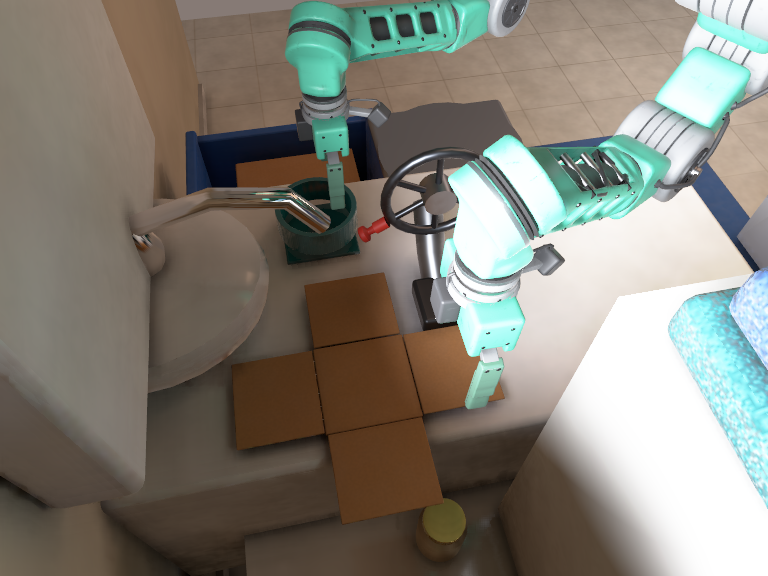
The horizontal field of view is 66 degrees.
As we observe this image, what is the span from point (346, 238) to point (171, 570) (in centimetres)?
75.2

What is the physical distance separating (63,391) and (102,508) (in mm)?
431

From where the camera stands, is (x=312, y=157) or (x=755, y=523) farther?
(x=312, y=157)

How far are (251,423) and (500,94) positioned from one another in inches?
93.02

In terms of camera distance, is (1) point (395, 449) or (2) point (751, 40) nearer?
(2) point (751, 40)

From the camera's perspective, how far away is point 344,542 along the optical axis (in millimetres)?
1143

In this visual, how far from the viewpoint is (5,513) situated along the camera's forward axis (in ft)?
2.10

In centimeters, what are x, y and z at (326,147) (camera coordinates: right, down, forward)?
(-8.2, -20.1, 84.4)

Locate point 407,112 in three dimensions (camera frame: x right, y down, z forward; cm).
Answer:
(6.7, -50.2, 168.9)

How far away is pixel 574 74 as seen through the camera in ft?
9.69

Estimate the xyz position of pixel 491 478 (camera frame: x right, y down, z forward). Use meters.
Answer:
(0.215, 0.382, 1.182)

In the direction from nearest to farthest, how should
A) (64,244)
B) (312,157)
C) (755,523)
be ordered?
(755,523)
(64,244)
(312,157)

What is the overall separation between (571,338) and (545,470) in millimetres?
283

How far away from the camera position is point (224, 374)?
1020 mm

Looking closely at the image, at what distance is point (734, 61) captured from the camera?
699 mm

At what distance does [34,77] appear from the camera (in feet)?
2.00

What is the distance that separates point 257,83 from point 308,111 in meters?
2.26

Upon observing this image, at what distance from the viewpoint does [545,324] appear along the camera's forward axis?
42.64 inches

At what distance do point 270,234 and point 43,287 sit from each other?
67.1 cm

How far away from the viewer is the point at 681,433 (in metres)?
0.52

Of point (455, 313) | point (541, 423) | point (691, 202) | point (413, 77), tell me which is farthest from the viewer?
point (413, 77)

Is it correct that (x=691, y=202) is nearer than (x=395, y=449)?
No

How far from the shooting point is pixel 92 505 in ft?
2.83
